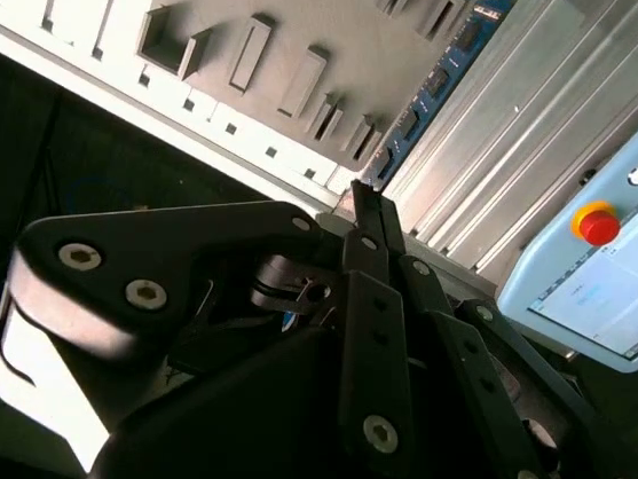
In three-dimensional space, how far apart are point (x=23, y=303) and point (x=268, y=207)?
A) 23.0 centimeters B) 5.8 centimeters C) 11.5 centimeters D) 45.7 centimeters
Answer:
B
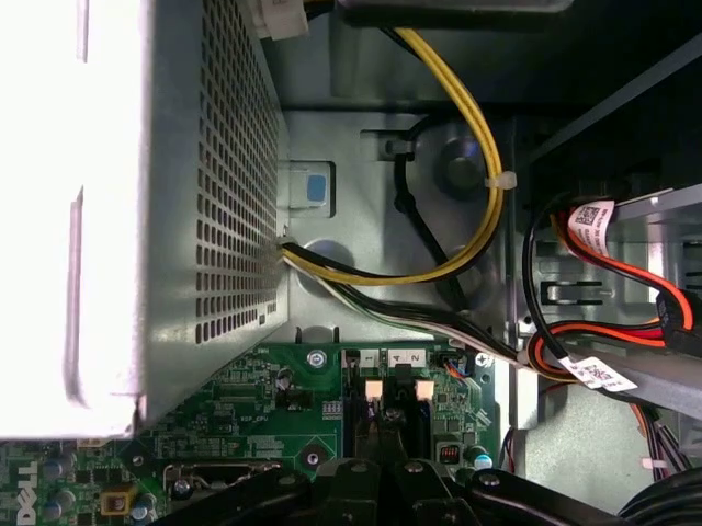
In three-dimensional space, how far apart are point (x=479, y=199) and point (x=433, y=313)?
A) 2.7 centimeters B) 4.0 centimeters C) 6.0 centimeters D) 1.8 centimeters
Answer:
C
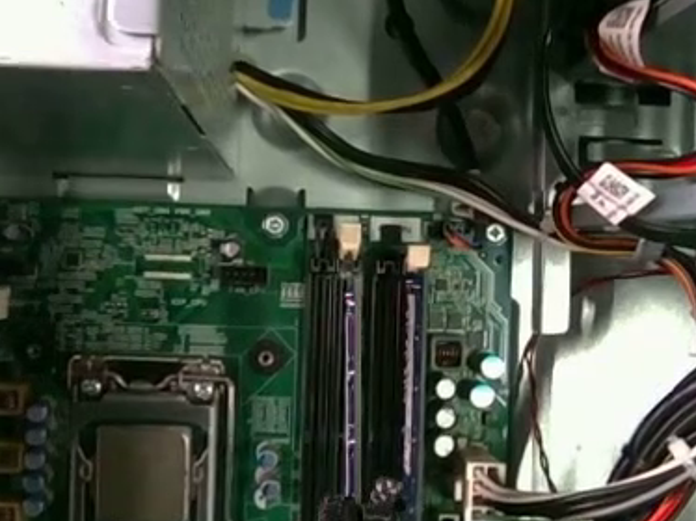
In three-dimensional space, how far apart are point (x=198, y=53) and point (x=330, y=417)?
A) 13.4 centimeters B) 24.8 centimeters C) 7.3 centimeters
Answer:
A
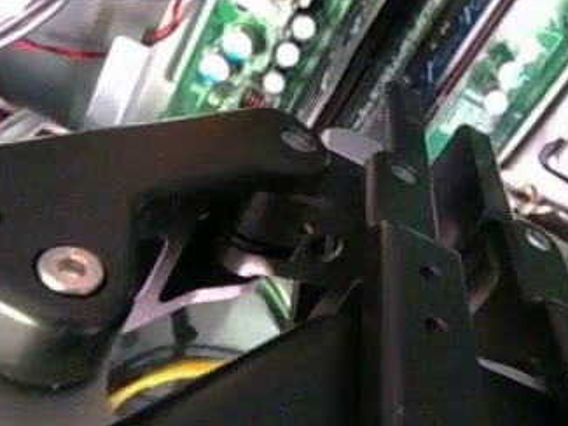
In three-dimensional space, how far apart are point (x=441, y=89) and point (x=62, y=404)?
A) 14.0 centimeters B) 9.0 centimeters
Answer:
A
